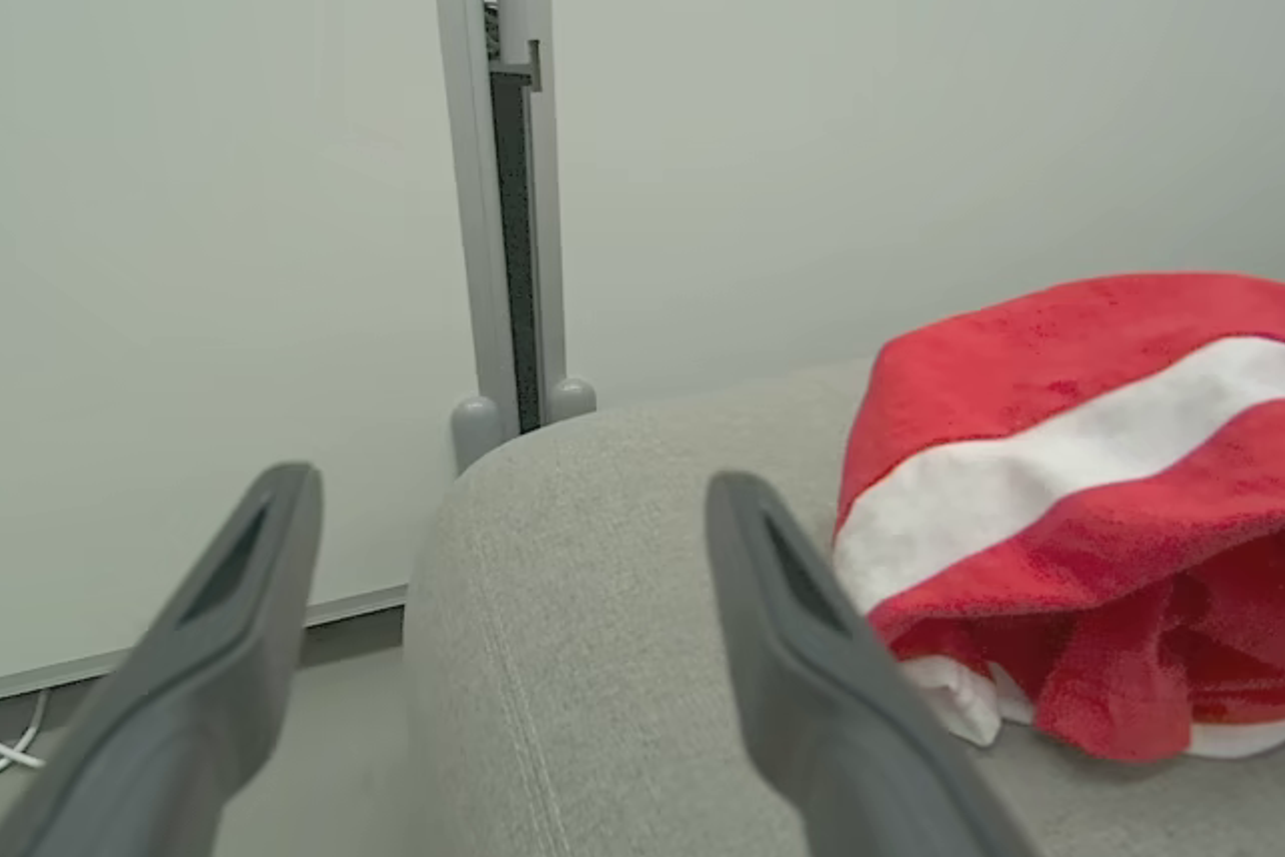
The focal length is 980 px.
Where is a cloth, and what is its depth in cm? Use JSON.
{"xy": [1167, 477], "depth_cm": 22.5}
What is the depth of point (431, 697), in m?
0.405
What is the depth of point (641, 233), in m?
0.732
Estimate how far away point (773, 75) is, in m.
0.699
